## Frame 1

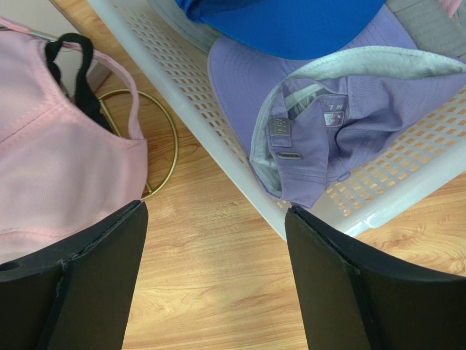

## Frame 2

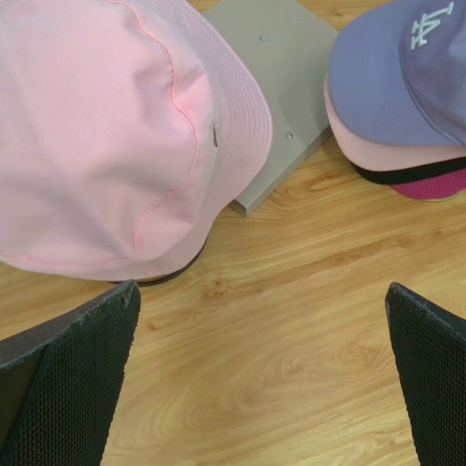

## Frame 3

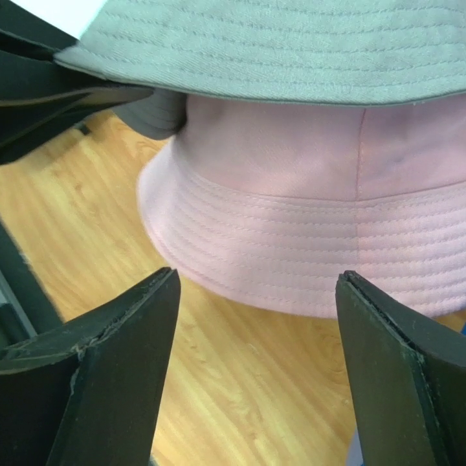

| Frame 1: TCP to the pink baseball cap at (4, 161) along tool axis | 1.3 inches. |
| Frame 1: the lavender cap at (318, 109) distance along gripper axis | 6.0 inches. |
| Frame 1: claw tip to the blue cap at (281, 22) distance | 8.1 inches. |
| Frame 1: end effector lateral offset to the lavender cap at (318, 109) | Right by 3.8 inches. |
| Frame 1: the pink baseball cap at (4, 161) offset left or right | Left by 4.6 inches. |
